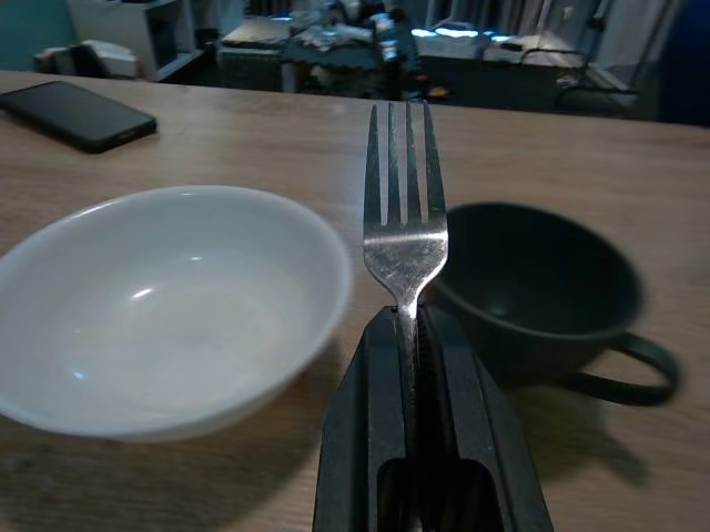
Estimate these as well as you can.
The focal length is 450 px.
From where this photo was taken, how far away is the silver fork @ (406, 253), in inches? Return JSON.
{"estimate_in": 4.7}

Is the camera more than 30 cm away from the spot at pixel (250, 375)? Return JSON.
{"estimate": false}

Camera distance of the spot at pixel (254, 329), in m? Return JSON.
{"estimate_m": 0.215}

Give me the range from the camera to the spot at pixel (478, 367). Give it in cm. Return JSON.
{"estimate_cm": 8.0}

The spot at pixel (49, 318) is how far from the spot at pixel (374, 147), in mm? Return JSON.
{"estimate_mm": 156}

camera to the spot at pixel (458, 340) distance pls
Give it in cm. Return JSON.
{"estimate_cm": 8.4}

